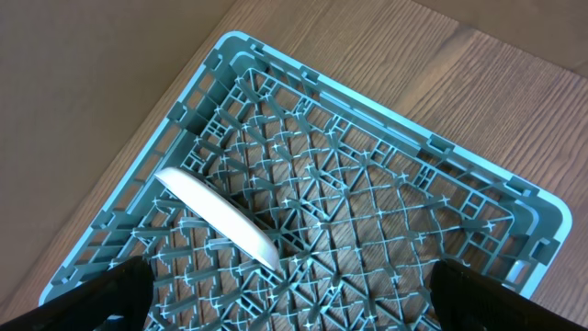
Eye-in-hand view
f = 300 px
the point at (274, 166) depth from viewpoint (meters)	0.49
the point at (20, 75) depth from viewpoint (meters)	0.36
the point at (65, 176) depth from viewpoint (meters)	0.50
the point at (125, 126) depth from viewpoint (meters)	0.54
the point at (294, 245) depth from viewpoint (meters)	0.45
